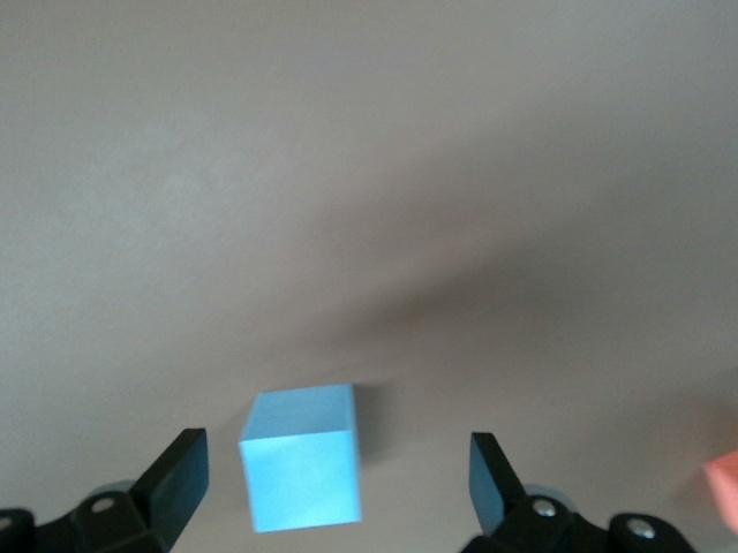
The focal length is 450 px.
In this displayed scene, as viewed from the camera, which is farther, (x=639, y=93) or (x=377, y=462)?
(x=377, y=462)

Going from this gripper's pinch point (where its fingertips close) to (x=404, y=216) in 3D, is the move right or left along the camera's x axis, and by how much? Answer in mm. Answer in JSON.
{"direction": "right", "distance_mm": 31}

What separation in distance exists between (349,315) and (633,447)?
0.762 feet

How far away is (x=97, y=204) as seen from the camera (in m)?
0.269

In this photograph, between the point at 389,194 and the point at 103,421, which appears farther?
the point at 103,421

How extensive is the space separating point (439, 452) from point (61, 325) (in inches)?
10.52

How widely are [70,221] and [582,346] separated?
341 millimetres

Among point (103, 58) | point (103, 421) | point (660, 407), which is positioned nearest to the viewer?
point (103, 58)

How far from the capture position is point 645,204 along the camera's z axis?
0.287 m

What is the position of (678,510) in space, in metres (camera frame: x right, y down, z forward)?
(0.235, 0.178, 0.339)

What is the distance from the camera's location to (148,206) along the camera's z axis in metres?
0.271

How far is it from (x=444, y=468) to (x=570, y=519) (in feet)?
0.770

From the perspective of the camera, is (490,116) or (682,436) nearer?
(490,116)

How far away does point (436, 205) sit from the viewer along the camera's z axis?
11.03 inches

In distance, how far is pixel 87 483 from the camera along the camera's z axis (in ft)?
1.011

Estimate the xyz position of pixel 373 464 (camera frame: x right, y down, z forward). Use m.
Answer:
(0.001, 0.133, 0.317)

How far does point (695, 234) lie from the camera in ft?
0.960

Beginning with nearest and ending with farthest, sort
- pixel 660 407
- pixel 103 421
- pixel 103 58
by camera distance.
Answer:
pixel 103 58
pixel 103 421
pixel 660 407

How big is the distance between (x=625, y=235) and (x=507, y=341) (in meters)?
0.103

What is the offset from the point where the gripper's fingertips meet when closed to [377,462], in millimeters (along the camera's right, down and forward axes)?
(15, 72, 153)

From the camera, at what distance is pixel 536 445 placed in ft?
1.053

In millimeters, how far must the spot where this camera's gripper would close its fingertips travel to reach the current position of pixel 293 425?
96

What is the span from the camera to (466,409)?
0.312 m

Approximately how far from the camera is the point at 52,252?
0.898 feet

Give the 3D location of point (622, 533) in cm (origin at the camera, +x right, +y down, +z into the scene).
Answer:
(5.3, 5.4, 9.4)

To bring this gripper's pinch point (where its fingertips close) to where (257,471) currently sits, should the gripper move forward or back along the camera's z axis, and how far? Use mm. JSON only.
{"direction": "forward", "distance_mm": 76}

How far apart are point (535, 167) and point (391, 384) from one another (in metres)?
0.169
